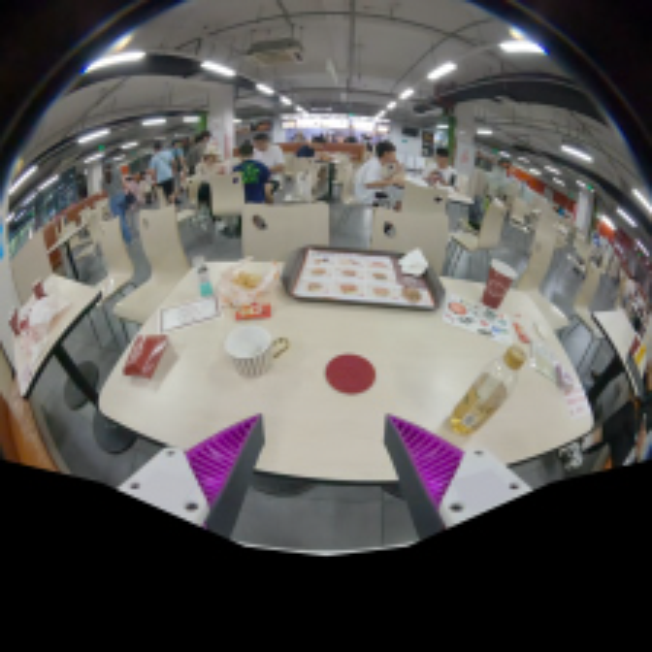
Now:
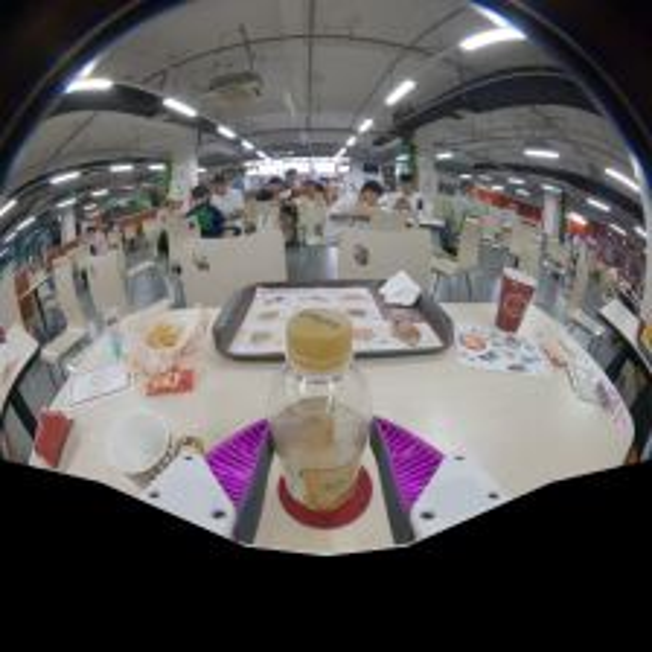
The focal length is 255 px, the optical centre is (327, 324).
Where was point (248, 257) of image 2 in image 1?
[300, 222]
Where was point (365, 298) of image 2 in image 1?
[387, 266]
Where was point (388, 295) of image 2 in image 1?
[404, 266]
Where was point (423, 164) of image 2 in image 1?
[462, 137]
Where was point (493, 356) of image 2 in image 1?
[469, 321]
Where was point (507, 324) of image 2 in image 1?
[490, 302]
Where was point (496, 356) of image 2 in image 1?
[472, 321]
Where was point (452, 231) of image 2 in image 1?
[480, 209]
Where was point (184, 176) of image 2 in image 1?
[220, 127]
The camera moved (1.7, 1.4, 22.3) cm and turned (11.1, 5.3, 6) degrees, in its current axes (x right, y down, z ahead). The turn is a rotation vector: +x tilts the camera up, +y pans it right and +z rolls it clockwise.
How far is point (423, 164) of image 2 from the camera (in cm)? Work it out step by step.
In image 1: (462, 137)
Lens distortion: too large to triangulate
Depth by eye ≈ 526.0 cm
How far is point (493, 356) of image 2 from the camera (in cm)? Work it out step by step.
In image 1: (469, 321)
Lens distortion: too large to triangulate
Depth by eye ≈ 38.0 cm
